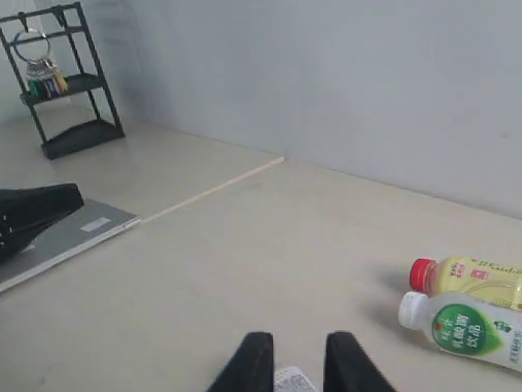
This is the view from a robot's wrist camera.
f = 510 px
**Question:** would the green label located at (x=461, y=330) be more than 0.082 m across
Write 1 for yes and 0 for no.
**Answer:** 0

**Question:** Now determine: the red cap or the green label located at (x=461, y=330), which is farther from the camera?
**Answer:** red cap

